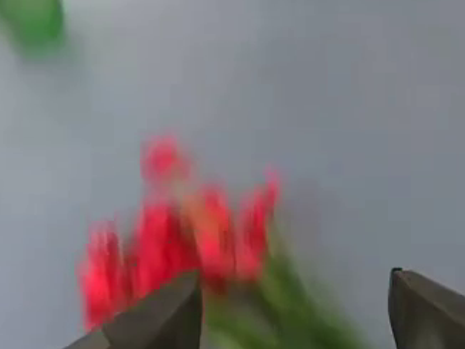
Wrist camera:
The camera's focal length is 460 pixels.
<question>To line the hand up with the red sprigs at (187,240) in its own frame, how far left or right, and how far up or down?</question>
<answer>5.4 centimetres left, then 6.6 centimetres down</answer>
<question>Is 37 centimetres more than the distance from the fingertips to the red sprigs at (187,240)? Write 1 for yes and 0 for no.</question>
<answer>1</answer>
